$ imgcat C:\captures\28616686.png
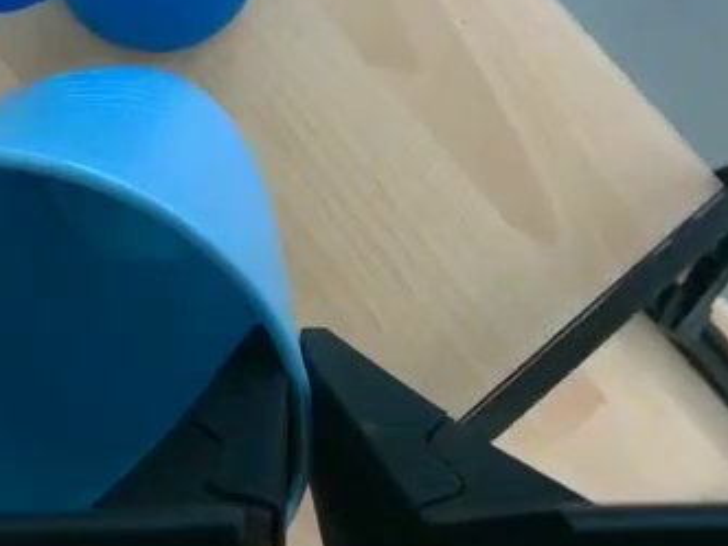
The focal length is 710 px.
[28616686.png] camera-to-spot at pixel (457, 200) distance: 299 mm
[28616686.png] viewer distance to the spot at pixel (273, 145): 286 mm
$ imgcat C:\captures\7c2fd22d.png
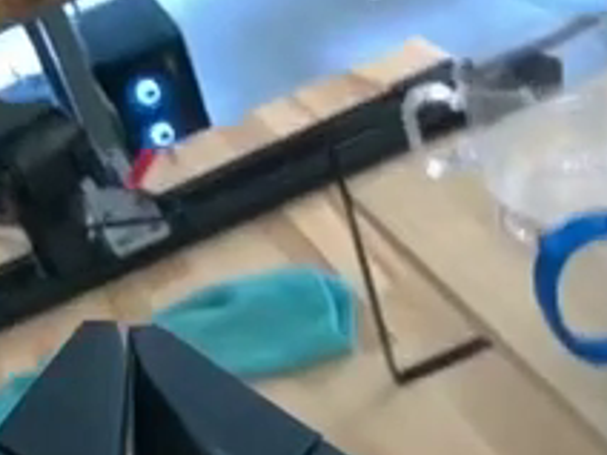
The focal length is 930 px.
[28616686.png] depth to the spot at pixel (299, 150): 288 mm
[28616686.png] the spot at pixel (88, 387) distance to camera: 147 mm
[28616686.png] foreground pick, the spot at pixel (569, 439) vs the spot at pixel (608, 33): The spot at pixel (569, 439)
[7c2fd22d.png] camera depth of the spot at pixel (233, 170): 841 mm
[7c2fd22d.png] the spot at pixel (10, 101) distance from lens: 728 mm
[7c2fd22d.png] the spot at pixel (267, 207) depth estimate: 805 mm
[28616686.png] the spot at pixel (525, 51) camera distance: 308 mm
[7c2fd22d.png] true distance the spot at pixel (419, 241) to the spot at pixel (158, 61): 1768 mm
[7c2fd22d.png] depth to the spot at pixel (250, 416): 82 mm
